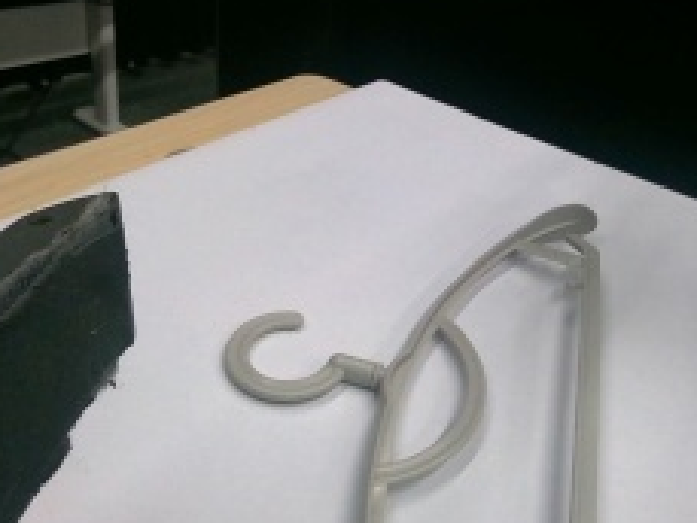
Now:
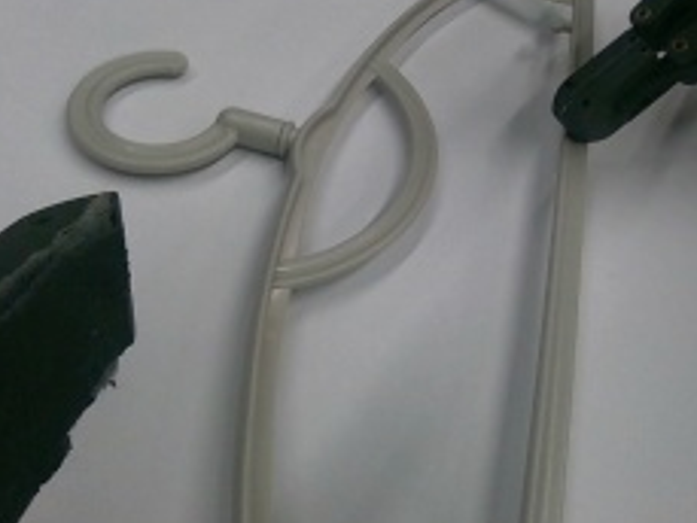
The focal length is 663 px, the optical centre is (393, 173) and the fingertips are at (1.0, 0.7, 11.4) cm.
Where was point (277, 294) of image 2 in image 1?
[378, 489]
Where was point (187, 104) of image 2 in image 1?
[306, 350]
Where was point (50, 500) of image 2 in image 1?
out of view
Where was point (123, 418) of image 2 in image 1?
out of view
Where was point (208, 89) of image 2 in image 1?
[320, 338]
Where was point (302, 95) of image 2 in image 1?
[385, 344]
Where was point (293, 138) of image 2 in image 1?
[382, 375]
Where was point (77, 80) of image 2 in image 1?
[230, 334]
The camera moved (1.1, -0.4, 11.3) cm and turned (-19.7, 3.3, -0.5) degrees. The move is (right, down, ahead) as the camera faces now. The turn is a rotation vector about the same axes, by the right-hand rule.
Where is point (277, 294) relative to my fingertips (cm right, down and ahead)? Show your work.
In image 1: (378, 489)
Lens distortion: small
With the camera's turn undone = (378, 489) rotated by (19.7, -3.3, 0.5) degrees = (341, 240)
Disparity in x = 341 - 277 = 64 px
Pixels from centre = 341 - 393 = -52 px
Depth = (focal length * move right - pixels from centre * move ahead) / disparity = (663 * 1.1 - (-52) * 11.3) / 64 = (729.3 - (-587.6)) / 64 = 1316.9 / 64 = 20.6 cm
Right of the camera = (x - centre x) * depth / focal length = (277 - 393) * 20.6 / 663 = -3.6 cm
Down from the camera = (y - centre y) * depth / focal length = (294 - 173) * 20.6 / 663 = 3.8 cm
From the fingertips = (right, down, depth) - fingertips = (-3.6, 3.8, 20.6) - (1.0, 0.7, 11.4) = (-4.6, 3.1, 9.2) cm
Between the fingers? no
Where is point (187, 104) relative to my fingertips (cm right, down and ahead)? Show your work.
In image 1: (306, 350)
Lens distortion: small
With the camera's turn undone = (306, 350) rotated by (19.7, -3.3, 0.5) degrees = (269, 117)
Disparity in x = 269 - 187 = 82 px
Pixels from centre = 269 - 393 = -124 px
Depth = (focal length * move right - pixels from centre * move ahead) / disparity = (663 * 1.1 - (-124) * 11.3) / 82 = (729.3 - (-1401.2)) / 82 = 2130.5 / 82 = 26.0 cm
Right of the camera = (x - centre x) * depth / focal length = (187 - 393) * 26.0 / 663 = -8.1 cm
Down from the camera = (y - centre y) * depth / focal length = (104 - 173) * 26.0 / 663 = -2.7 cm
From the fingertips = (right, down, depth) - fingertips = (-8.1, -2.7, 26.0) - (1.0, 0.7, 11.4) = (-9.1, -3.4, 14.6) cm
Between the fingers? no
